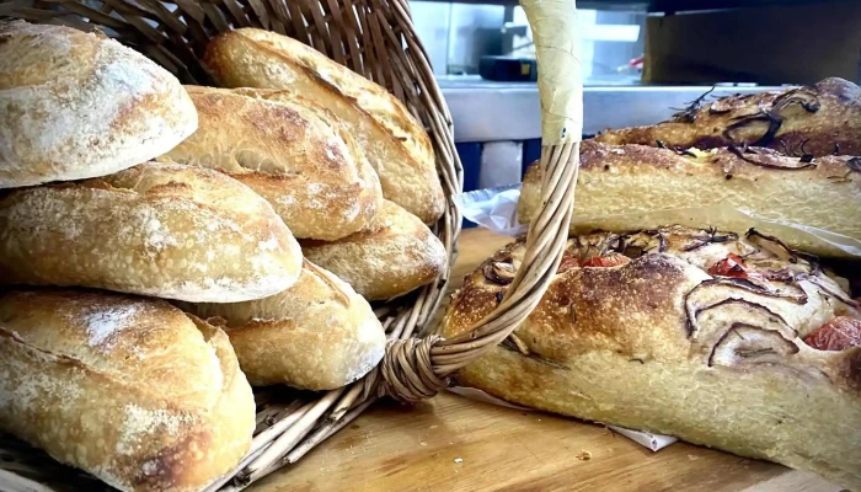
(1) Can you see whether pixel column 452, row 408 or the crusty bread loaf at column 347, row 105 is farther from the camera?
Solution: the crusty bread loaf at column 347, row 105
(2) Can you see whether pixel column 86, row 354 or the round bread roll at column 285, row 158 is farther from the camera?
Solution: the round bread roll at column 285, row 158
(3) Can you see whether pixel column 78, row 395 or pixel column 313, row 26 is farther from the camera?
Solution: pixel column 313, row 26
